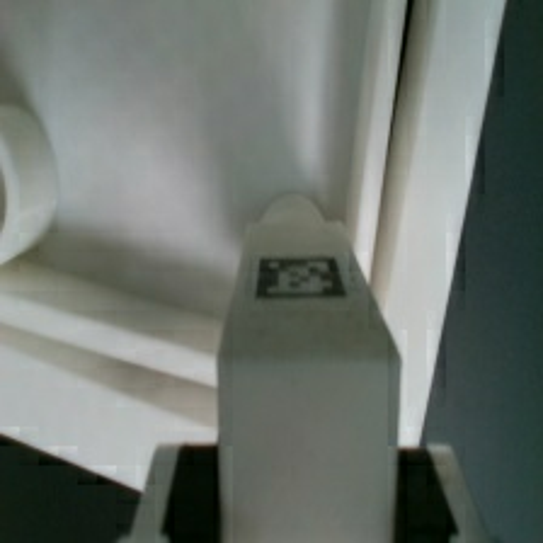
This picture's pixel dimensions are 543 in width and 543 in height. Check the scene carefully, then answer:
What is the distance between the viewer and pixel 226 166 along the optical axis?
0.506ft

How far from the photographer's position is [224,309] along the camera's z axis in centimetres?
16.0

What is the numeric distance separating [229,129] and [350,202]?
0.166 ft

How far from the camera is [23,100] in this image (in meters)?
0.152

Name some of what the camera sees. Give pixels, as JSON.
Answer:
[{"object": "leg", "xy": [304, 340]}]

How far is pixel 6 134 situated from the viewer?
0.134m

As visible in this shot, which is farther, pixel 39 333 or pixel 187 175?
pixel 187 175

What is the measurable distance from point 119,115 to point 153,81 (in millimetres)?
16

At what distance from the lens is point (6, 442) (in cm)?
17.2

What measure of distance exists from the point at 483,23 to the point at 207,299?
0.114 metres

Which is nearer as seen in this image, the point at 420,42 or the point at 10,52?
the point at 420,42

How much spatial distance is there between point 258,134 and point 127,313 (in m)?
0.064

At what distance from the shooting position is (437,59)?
12.2 centimetres

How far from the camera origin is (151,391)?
13.9 cm

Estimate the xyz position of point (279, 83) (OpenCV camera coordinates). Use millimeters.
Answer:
(2, -41, 150)

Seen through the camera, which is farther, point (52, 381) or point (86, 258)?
point (86, 258)

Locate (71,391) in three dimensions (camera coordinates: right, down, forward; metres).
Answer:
(-0.073, 0.025, 0.137)

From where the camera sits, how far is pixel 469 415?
0.168m
